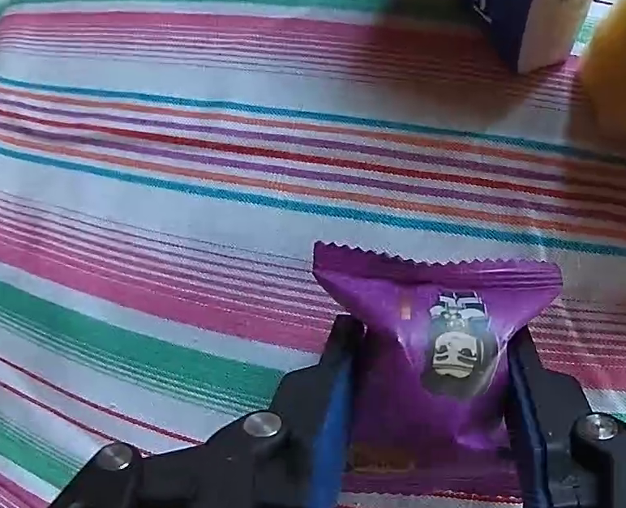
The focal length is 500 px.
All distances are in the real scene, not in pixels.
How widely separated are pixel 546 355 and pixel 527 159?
0.191 ft

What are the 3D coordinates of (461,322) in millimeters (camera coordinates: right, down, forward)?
(30, 14, 97)

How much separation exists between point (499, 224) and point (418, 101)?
4.7 cm

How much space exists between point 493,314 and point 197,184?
9.7 cm

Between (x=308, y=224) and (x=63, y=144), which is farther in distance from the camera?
(x=63, y=144)

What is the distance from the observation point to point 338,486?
0.085 m

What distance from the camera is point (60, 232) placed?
15.7 cm

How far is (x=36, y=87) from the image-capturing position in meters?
0.180

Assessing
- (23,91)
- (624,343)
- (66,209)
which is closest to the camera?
(624,343)

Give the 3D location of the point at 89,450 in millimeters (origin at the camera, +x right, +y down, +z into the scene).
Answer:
(-71, 60, 134)

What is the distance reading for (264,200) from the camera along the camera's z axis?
0.481ft

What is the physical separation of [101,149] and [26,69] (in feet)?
0.235

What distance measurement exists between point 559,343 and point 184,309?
10.4 cm

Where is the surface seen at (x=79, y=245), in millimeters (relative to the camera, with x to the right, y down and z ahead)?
(-79, -1, 154)

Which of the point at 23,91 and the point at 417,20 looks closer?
the point at 417,20

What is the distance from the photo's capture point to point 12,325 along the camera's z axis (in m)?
0.150

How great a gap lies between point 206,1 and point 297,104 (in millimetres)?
68

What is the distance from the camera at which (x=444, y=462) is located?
0.322 ft

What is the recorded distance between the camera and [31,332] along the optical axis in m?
0.148

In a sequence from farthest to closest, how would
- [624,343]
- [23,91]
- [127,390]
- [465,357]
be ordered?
[23,91], [127,390], [624,343], [465,357]

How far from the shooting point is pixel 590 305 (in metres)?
0.120

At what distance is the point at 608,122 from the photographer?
0.411ft

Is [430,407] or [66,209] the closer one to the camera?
[430,407]
